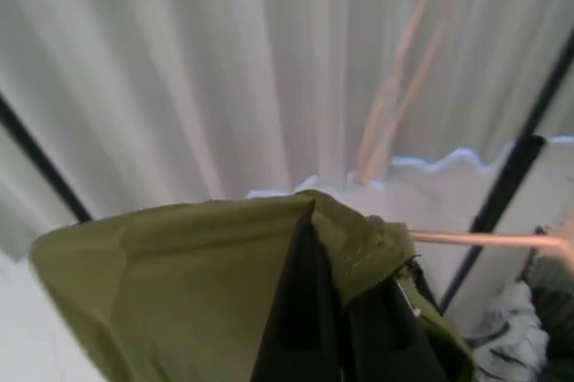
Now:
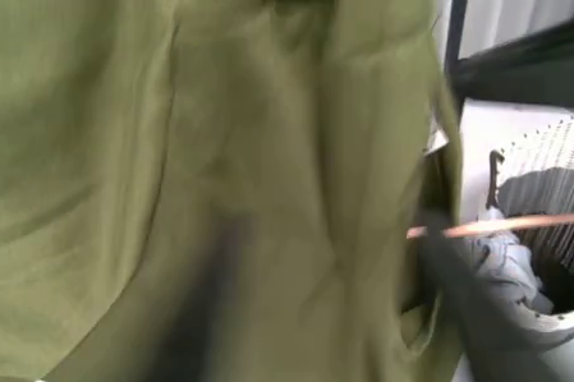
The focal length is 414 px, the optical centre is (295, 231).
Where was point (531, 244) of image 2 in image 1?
[546, 320]
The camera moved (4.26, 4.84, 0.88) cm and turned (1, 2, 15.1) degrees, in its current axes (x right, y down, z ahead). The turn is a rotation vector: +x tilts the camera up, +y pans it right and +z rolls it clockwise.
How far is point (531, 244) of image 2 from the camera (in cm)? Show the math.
Match in image 1: (546, 320)
Lens distortion: small
Corrected for the turn = (546, 320) rotated by (-1, -2, -15.1) degrees = (542, 260)
Parallax in y = 260 - 244 = 16 px
Pixels from centre = 260 - 231 = 29 px
Depth = (focal length * move down - pixels from centre * move ahead) / parallax = (414 * 4.84 - 29 * 0.88) / 16 = (2003.76 - 25.52) / 16 = 1978.24 / 16 = 123.6 cm
